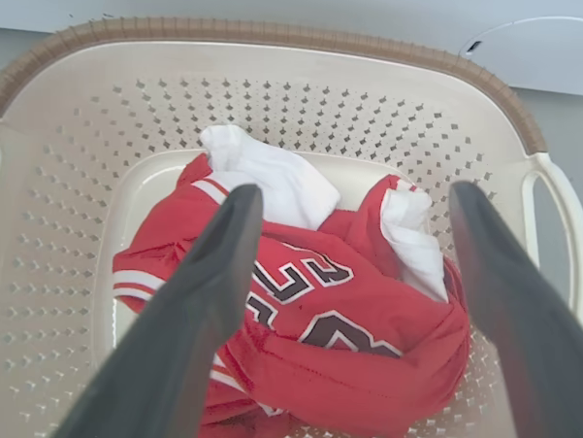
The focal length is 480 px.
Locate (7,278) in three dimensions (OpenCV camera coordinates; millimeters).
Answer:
(-147, 30, 276)

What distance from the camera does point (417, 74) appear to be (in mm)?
265

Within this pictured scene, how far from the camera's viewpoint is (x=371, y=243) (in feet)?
1.046

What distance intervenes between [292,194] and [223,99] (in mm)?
80

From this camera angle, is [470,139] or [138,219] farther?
[138,219]

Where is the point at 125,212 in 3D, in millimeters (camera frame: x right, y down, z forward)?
(-124, -7, 388)

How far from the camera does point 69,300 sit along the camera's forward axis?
1.117ft

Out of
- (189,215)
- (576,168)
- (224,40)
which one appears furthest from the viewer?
(576,168)

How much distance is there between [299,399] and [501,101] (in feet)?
0.667

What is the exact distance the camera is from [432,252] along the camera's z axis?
304 mm

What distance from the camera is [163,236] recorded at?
12.85 inches

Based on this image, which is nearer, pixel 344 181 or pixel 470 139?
pixel 470 139

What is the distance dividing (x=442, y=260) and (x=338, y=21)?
177 millimetres

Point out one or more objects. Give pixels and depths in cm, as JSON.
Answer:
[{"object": "red jersey", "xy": [330, 348], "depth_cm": 28.2}, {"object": "basket", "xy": [252, 32], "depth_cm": 26.1}]

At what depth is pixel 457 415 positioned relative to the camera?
28.6 centimetres

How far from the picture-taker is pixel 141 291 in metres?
0.317

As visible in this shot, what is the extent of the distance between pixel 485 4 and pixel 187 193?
23.3 cm

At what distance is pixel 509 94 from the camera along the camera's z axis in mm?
254
